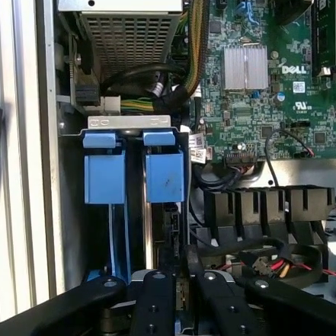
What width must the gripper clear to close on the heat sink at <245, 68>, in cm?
About 4.3 centimetres, judging by the image.

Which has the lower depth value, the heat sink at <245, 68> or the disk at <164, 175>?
The disk is closer.

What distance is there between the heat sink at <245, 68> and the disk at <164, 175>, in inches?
Straight line: 7.4 inches.

